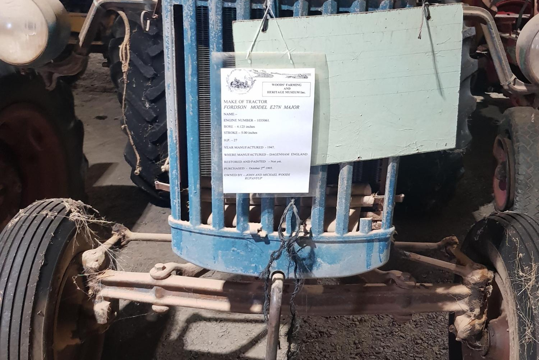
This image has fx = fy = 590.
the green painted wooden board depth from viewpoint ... 4.5 ft
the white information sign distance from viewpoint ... 4.5 ft
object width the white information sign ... 0.7 ft
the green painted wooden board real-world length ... 1.8 ft
